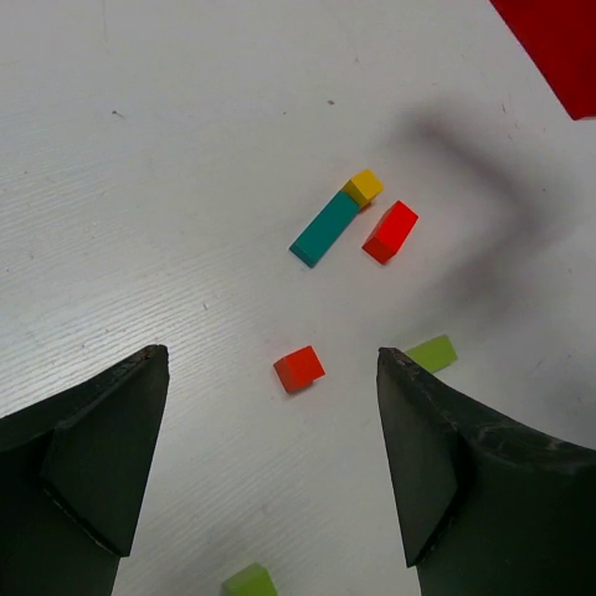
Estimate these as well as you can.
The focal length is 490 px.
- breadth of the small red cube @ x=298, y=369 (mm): 31
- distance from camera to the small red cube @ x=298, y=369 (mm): 354
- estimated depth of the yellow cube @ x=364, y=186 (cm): 43.0
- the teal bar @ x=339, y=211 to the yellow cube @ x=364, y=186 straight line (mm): 32
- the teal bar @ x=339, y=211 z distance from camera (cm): 42.6
